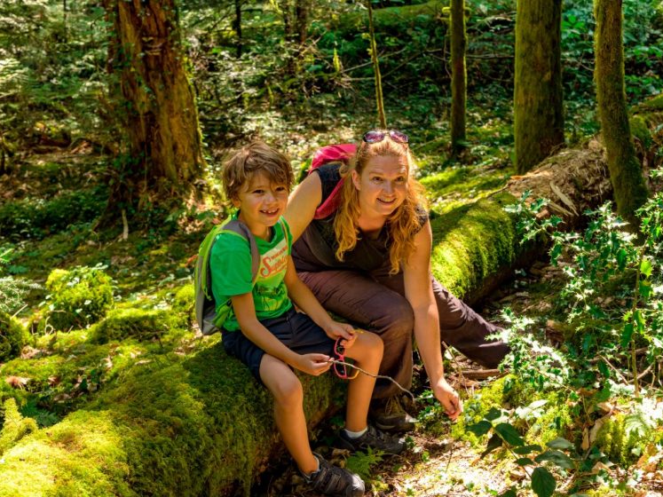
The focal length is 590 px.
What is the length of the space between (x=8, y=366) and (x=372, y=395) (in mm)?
2657

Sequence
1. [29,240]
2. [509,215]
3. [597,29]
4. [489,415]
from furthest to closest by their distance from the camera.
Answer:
1. [29,240]
2. [509,215]
3. [597,29]
4. [489,415]

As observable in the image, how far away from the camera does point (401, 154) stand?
10.7 ft

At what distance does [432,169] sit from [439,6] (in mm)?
5778

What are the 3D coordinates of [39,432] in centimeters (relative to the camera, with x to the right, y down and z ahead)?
(-127, 80, 259)

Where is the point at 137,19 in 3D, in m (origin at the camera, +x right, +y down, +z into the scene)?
(-2.44, -2.87, 7.44)

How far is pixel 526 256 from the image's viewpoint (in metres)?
5.24

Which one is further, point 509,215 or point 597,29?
point 509,215

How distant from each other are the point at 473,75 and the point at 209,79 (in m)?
6.02

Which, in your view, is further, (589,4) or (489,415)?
(589,4)

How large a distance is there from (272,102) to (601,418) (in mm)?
9208

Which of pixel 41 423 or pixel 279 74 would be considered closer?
pixel 41 423

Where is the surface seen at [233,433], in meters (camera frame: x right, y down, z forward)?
(-0.48, 0.91, 2.93)

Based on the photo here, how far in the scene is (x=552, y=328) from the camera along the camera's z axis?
3.88m

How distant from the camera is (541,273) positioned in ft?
17.1

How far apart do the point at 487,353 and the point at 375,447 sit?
102 cm

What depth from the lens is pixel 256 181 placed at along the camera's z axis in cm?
307

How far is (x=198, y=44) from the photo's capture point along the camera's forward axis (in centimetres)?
1016

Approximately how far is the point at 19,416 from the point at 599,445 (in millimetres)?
2945

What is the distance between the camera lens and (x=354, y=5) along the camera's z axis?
11117mm

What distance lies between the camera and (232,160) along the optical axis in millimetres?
3145

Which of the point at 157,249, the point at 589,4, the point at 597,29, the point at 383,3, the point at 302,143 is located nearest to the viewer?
the point at 597,29

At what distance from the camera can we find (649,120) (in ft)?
21.7
